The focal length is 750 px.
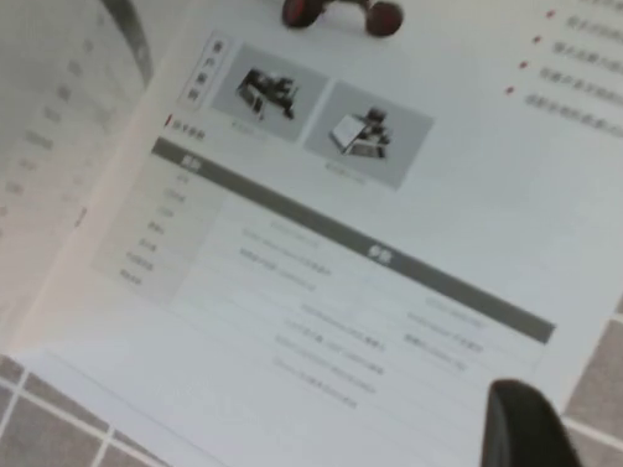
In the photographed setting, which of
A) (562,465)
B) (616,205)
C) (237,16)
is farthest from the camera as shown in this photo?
(237,16)

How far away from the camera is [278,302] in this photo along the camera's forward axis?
0.937ft

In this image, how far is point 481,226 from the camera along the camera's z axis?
270 mm

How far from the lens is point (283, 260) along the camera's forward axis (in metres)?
0.287

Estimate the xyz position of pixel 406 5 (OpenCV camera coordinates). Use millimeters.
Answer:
(36, -87, 289)

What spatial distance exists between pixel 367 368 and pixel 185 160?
111 mm

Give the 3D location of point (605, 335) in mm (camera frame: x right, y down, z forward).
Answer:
(99, 34, 257)

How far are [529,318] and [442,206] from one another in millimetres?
50

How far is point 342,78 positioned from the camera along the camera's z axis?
0.291 metres

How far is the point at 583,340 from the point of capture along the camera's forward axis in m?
0.256

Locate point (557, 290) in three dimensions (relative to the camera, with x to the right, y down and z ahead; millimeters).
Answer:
(84, 20, 260)

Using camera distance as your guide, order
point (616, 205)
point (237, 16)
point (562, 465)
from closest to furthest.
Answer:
point (562, 465)
point (616, 205)
point (237, 16)

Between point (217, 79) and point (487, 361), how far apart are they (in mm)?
153

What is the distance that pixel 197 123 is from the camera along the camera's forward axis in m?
0.306

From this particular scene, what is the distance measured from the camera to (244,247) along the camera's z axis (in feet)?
0.958

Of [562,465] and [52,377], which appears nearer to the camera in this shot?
[562,465]

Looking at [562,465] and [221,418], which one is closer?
[562,465]

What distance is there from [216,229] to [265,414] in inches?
2.90

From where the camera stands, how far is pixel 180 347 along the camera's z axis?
29.4 centimetres

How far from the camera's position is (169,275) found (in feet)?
0.982

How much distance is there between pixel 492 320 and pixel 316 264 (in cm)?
6.7
